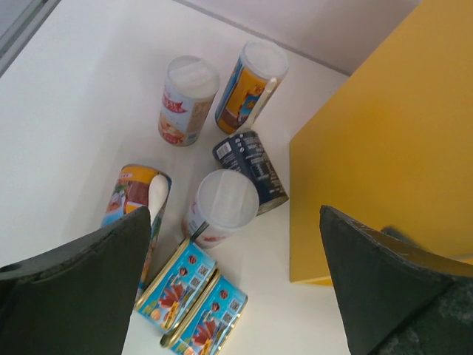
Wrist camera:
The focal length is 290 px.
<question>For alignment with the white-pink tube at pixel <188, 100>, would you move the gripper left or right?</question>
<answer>left</answer>
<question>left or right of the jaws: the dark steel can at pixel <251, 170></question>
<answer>right</answer>
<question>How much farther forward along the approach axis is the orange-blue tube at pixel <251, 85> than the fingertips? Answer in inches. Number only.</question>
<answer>9.8</answer>
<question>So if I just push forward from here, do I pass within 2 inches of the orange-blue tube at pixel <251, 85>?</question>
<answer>no</answer>
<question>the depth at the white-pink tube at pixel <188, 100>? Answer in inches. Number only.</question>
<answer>13.4</answer>
